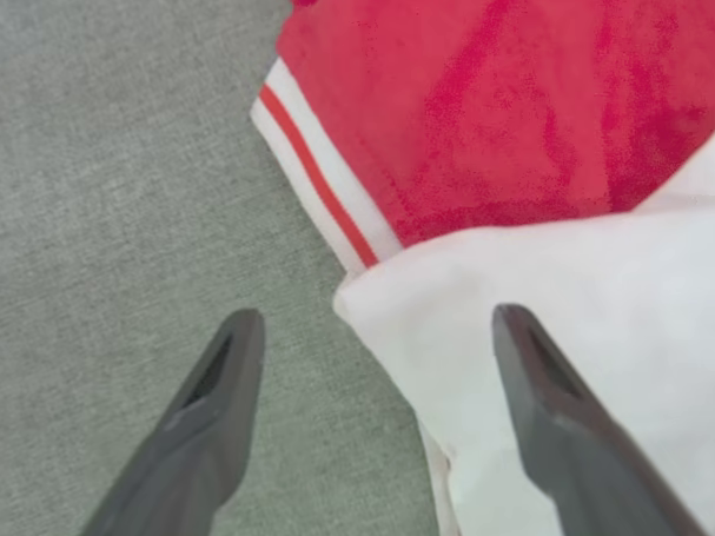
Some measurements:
**Question:** Range to the point at column 623, row 44? (in millimetres)
**Answer:** 137 millimeters

**Question:** Range to the white side panel located at column 694, row 333? (in millimetres)
**Answer:** 121 millimeters

**Question:** Range to the point at column 617, row 70? (in millimetres)
**Answer:** 137 millimeters

**Question:** Range to the point at column 4, row 177? (in millimetres)
**Answer:** 165 millimeters

**Question:** Range to the point at column 447, row 81? (in millimetres)
**Answer:** 139 millimeters

**Question:** Range to the point at column 456, row 199? (in millimetres)
**Answer:** 140 millimeters

**Question:** From the camera's point of view, is the point at column 596, row 279 more than 160 millimeters away? (yes/no)
**Answer:** no

**Question:** If I drew a straight line from the white side panel located at column 694, row 333 to the point at column 596, row 279, how long would it be? (in millimetres)
**Answer:** 24 millimeters

